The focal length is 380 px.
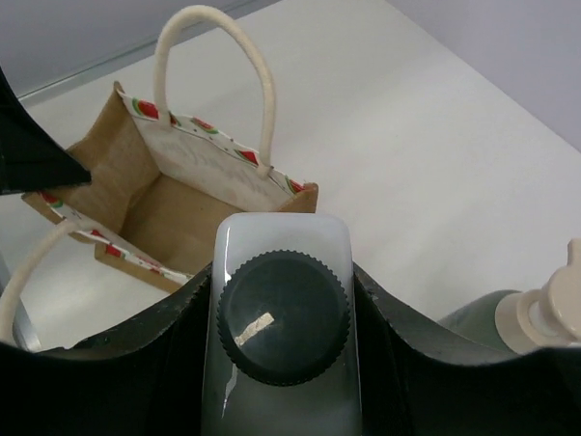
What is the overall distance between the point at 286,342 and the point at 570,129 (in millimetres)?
614

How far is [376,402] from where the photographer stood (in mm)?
85

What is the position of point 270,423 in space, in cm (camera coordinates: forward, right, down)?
(9.6, -0.5, 5.3)

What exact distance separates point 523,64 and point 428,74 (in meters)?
0.130

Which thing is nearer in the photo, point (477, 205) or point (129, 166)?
point (129, 166)

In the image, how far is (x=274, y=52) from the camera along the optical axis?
59.7 cm

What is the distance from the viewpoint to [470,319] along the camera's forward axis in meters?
0.303

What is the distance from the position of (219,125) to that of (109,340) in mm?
483

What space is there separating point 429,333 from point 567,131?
0.601 metres

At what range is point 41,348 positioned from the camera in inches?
15.33

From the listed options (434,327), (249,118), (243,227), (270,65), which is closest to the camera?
(434,327)

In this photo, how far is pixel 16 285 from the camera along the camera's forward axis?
0.982ft

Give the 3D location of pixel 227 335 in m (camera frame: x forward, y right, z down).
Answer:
(0.088, -0.015, 0.027)

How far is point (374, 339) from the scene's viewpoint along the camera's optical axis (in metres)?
0.088

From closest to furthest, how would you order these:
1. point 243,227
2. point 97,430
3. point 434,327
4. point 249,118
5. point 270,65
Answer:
point 97,430
point 434,327
point 243,227
point 249,118
point 270,65

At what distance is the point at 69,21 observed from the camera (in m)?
0.575

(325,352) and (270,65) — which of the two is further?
(270,65)

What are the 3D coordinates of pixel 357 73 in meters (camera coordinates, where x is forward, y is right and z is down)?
(0.582, 0.104, -0.224)

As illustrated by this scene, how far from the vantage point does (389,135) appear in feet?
1.740

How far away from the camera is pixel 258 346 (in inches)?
3.35

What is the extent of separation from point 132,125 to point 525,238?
47.8 centimetres

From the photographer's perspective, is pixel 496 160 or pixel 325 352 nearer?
pixel 325 352

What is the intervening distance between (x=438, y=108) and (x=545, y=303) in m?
0.399
